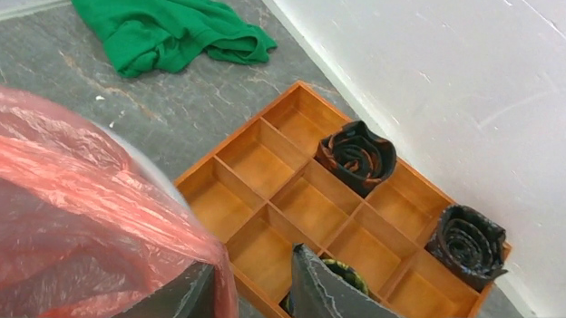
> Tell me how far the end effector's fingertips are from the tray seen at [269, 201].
My estimate: 30.0 cm.
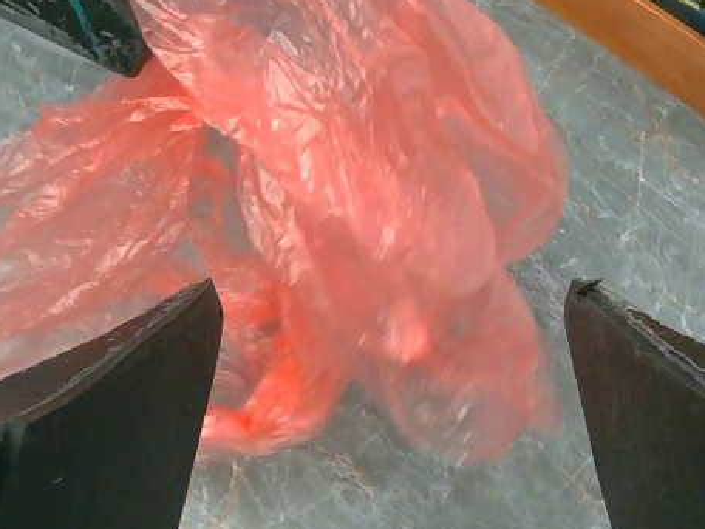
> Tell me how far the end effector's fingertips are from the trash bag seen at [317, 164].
My estimate: 3.8 cm.
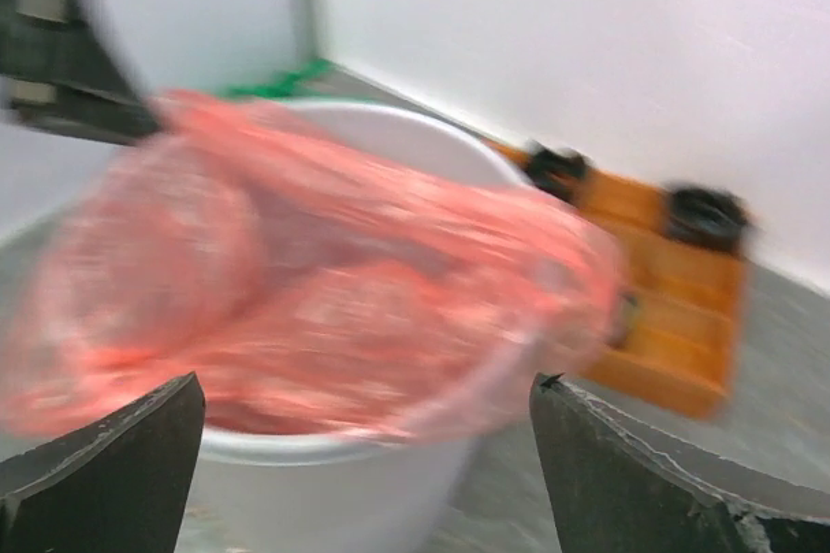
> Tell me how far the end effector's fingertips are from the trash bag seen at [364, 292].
My estimate: 8.3 cm.
